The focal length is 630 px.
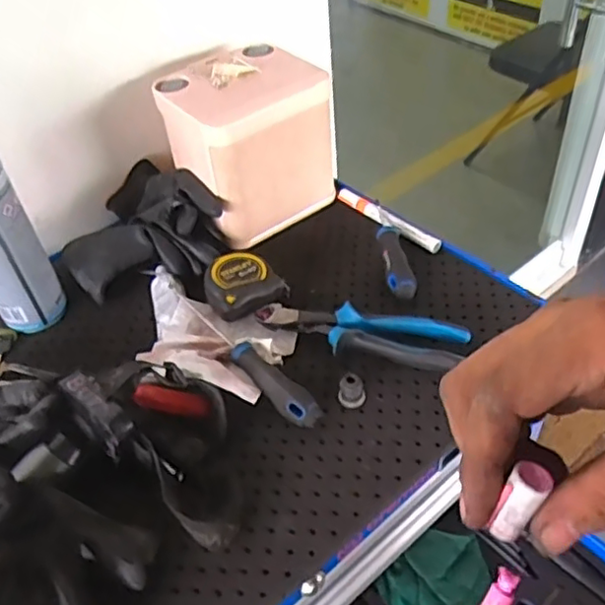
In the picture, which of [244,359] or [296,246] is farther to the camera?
[296,246]

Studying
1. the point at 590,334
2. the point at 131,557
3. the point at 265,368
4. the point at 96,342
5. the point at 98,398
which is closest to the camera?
the point at 590,334

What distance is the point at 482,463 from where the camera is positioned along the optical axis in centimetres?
23.0

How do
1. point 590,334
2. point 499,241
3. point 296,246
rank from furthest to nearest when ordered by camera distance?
point 499,241 > point 296,246 > point 590,334

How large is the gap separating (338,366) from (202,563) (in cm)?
20.3

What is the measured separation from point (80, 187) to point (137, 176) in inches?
2.65

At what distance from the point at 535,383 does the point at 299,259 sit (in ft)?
1.52

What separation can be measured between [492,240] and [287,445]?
5.480 ft

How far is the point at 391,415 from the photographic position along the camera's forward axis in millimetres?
531

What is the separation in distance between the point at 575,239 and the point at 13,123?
1.57m

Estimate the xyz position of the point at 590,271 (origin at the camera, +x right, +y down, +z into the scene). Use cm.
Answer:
(86.9, -9.4, 189.7)

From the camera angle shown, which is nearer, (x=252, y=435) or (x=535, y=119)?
(x=252, y=435)

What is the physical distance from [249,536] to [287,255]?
11.97 inches

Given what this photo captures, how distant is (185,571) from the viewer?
457 mm

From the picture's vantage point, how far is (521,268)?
1.87 metres

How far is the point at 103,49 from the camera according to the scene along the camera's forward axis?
3.428 feet

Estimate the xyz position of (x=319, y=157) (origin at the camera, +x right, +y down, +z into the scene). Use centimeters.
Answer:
(1.9, -16.3, 70.6)

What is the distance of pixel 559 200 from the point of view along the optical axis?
1.81 meters

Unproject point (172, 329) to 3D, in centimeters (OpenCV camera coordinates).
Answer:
(-12.1, 2.5, 58.5)

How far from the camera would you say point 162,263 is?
2.171ft

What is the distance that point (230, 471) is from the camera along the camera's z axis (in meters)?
0.50

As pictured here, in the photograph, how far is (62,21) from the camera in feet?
3.28

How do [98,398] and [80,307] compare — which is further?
[80,307]
